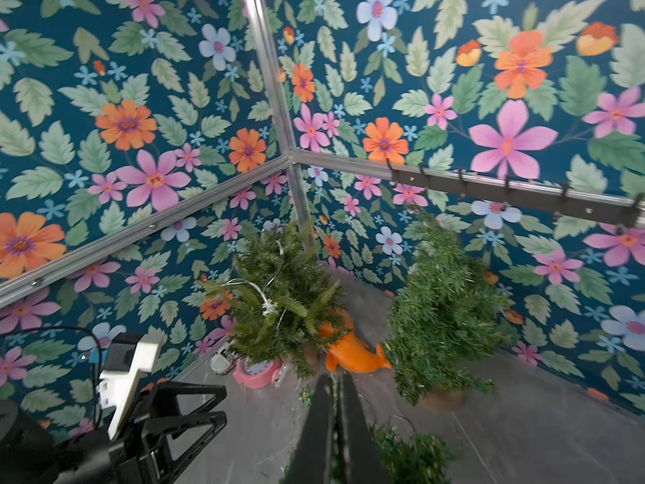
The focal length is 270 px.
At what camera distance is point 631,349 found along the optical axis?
1.586 ft

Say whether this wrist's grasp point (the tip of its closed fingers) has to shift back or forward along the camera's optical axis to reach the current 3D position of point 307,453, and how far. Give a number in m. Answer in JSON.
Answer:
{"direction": "back", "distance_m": 0.030}

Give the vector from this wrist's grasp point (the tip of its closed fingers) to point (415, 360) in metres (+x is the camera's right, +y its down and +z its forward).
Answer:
(0.150, 0.130, 0.345)

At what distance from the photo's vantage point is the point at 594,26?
33.0 cm

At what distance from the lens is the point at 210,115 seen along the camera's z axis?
68.7 cm

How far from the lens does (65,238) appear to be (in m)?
0.552

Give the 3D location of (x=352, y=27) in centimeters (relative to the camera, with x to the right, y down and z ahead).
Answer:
(6.2, -40.6, 53.9)

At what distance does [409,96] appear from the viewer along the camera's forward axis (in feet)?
1.735

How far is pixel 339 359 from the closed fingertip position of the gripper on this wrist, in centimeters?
61.2

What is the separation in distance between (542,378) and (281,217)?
0.807 m

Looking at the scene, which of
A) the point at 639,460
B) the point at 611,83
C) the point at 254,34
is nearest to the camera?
the point at 611,83

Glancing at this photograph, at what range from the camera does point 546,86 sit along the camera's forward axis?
1.272 ft

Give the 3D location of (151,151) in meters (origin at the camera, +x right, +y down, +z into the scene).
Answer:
(-0.387, -0.192, 0.618)

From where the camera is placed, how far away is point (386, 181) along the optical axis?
0.675m

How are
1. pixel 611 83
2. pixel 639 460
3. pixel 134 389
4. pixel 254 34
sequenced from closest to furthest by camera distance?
pixel 134 389 → pixel 611 83 → pixel 639 460 → pixel 254 34

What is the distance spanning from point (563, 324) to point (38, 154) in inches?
41.37

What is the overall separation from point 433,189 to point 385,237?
0.236 m

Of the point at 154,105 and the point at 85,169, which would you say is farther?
the point at 154,105

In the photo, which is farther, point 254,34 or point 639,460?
point 254,34

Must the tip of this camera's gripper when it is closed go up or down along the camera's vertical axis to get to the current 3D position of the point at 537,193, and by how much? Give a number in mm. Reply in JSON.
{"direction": "up", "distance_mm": 123}

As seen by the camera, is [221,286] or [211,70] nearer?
[221,286]

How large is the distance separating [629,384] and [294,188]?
901mm

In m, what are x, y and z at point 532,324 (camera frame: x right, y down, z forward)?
(0.463, 0.170, 0.592)

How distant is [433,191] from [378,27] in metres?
0.325

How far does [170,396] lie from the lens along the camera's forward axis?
35.6 centimetres

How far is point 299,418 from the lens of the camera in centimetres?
62.4

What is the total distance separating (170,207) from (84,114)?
228 millimetres
